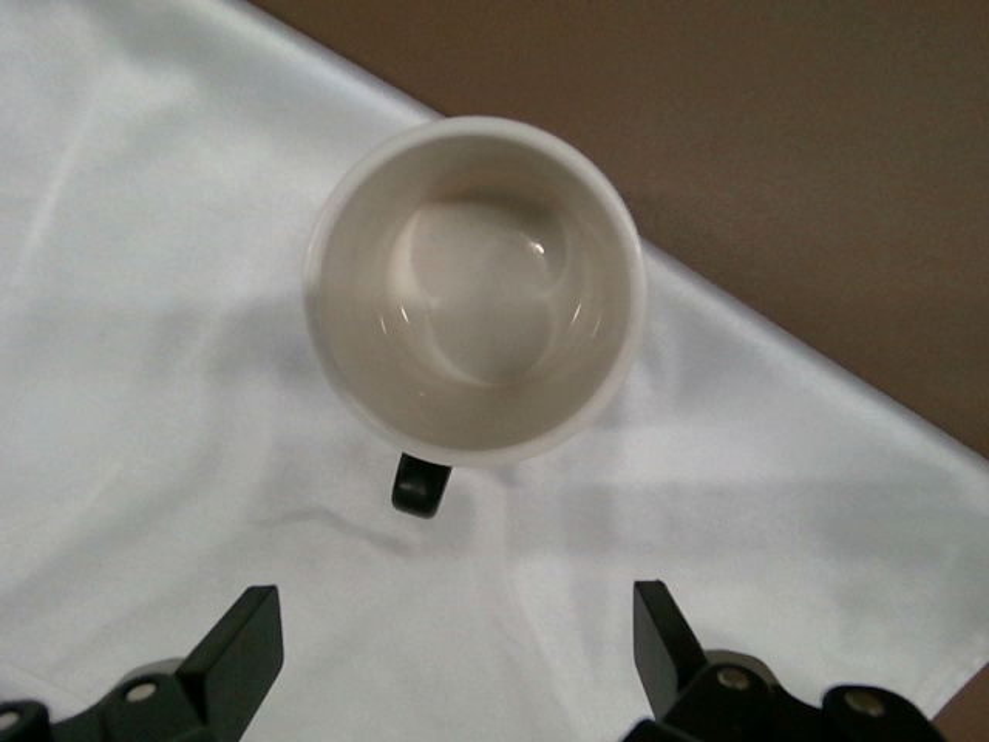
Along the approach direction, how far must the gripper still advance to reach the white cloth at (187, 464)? About 99 millimetres.
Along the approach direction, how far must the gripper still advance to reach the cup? About 88 millimetres.
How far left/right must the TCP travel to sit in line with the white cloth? Left 124 millimetres.
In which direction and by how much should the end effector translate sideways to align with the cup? Right 2 millimetres.
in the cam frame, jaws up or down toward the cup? Up.
